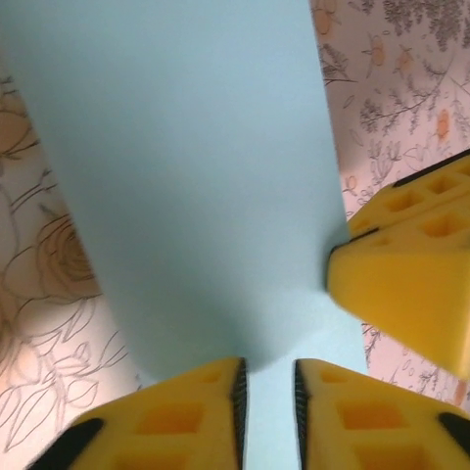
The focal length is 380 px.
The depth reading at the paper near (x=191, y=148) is 0.083 metres.
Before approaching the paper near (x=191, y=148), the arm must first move 0.018 metres to the left and 0.053 metres up.
